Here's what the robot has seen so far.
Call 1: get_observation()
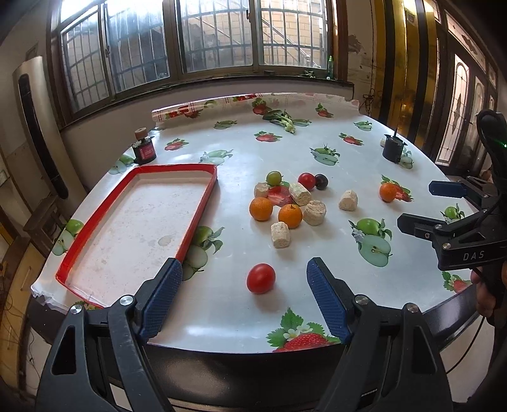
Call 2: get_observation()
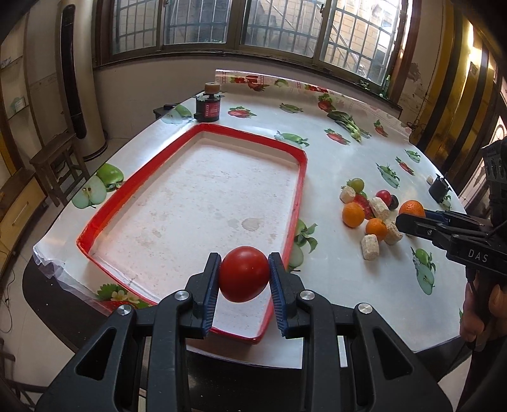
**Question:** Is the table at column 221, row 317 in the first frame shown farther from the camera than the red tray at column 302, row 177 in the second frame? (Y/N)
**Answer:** N

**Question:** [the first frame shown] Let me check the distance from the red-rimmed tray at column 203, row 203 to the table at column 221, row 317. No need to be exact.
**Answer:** 7 in

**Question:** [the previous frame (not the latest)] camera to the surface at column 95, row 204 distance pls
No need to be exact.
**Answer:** 13 in

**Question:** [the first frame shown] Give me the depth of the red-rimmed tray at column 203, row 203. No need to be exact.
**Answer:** 11 in

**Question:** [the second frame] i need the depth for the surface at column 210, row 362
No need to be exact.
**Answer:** 4 in

